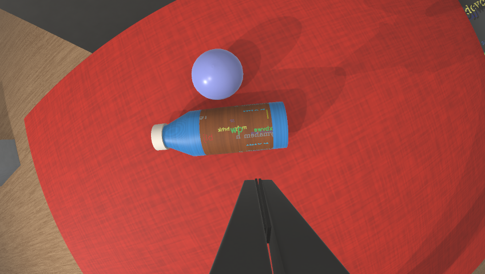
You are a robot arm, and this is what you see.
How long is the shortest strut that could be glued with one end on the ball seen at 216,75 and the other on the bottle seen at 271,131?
0.9 cm
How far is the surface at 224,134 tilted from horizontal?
11 degrees
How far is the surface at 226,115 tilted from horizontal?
36 degrees
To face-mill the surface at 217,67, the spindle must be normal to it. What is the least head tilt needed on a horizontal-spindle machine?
81 degrees
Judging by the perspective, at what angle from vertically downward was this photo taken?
3 degrees
